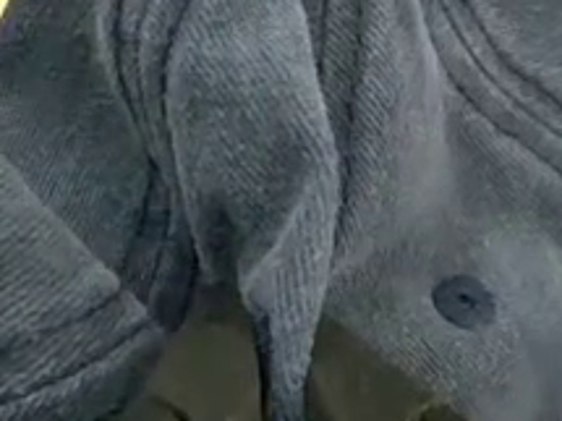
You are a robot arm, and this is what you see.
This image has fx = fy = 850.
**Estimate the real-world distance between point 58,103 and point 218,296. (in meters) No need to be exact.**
0.03 m

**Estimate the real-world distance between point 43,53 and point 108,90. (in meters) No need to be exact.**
0.01 m

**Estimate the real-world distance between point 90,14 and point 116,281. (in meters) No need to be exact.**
0.04 m

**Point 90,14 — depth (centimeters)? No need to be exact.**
11 cm

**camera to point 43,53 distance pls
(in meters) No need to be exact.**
0.11 m

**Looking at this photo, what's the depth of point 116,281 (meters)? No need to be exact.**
0.11 m

